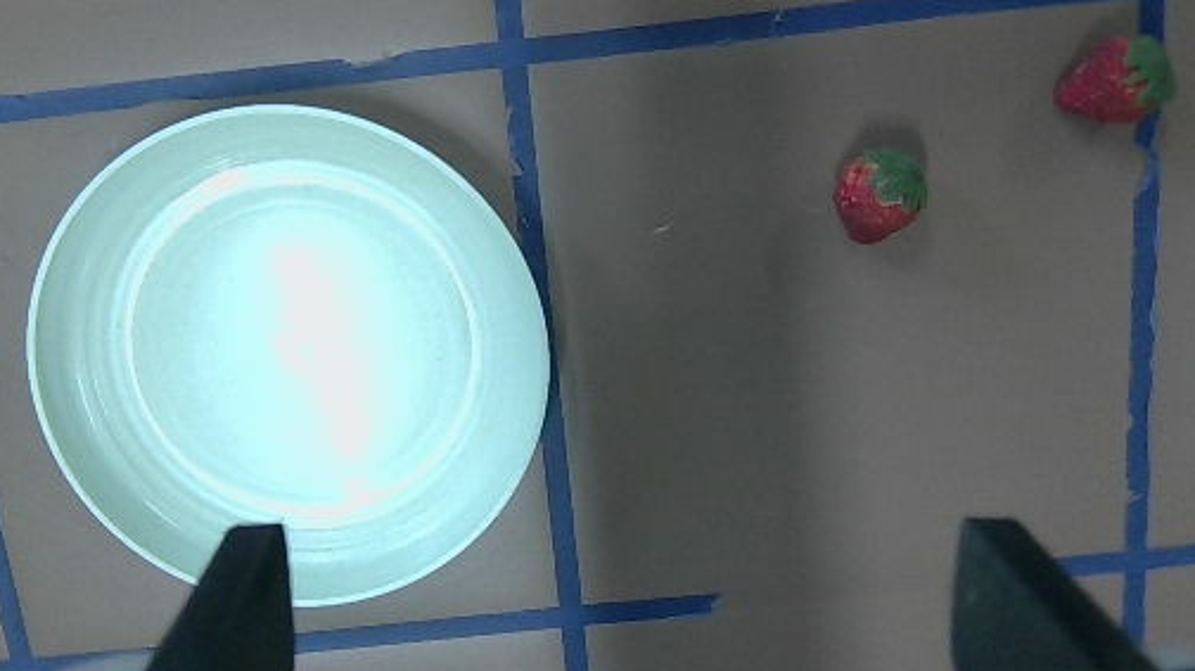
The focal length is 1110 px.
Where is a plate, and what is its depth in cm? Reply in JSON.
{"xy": [288, 330], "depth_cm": 43.6}
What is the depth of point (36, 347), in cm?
42.1
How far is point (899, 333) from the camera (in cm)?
44.3
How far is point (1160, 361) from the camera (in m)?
0.445
